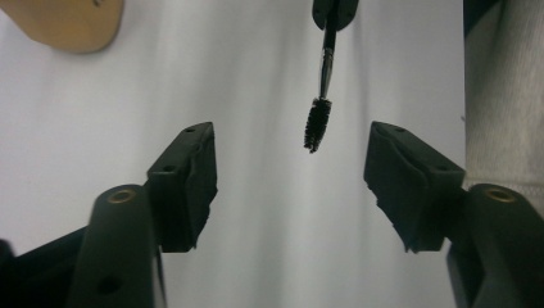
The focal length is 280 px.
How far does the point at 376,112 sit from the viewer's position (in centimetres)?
20.7

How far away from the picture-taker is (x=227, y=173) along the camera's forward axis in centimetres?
20.3

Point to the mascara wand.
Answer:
(320, 122)

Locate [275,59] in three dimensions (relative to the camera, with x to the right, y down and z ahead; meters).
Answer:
(0.002, -0.074, 0.217)

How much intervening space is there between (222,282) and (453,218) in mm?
160

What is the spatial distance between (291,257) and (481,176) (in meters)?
0.170

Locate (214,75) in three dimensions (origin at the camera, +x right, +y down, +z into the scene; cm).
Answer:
(-4.5, -6.2, 21.7)

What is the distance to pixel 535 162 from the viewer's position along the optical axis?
0.709ft

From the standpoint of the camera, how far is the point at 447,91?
207mm

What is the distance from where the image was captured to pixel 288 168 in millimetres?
202

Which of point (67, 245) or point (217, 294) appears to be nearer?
point (67, 245)

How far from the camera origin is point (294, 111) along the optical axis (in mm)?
209

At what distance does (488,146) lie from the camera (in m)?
0.224

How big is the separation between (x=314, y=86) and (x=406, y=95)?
0.224 feet

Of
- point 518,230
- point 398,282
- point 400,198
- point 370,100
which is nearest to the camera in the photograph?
point 518,230

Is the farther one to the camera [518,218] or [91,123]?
[91,123]

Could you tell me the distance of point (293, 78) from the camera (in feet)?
0.701

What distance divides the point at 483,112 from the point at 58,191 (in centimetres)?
34.1
